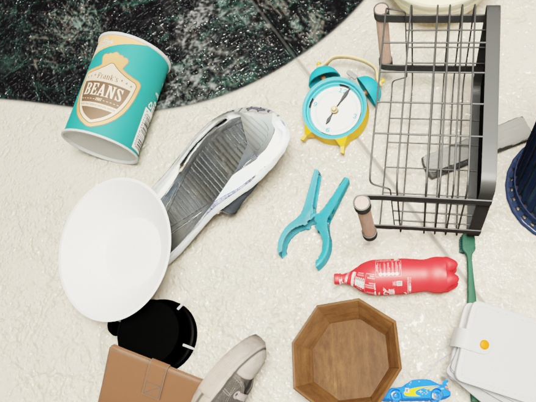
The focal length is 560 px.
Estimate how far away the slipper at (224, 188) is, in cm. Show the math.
Edges: (284, 122), (169, 262)
True size across the view ≈ 23.0 cm
Size in pixels = √((284 - 169)² + (262 - 122)²) = 181 px
Distance from the camera = focal length × true size / size in pixels = 560 × 23.0 / 181 = 71.2 cm
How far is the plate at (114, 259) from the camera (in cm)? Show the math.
Edges: (117, 177), (116, 321)
True size across the view ≈ 17.7 cm
Size in pixels = √((117 - 116)² + (321 - 177)²) = 144 px
Distance from the camera = focal length × true size / size in pixels = 560 × 17.7 / 144 = 68.8 cm
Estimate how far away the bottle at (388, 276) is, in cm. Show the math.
Edges: (333, 281), (458, 276)
True size across the view ≈ 14.4 cm
Size in pixels = √((458 - 333)² + (281 - 276)²) = 125 px
Distance from the camera = focal length × true size / size in pixels = 560 × 14.4 / 125 = 64.5 cm
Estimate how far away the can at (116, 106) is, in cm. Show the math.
Edges: (138, 37), (96, 157)
True size across the view ≈ 17.0 cm
Size in pixels = √((138 - 96)² + (157 - 37)²) = 127 px
Distance from the camera = focal length × true size / size in pixels = 560 × 17.0 / 127 = 75.0 cm
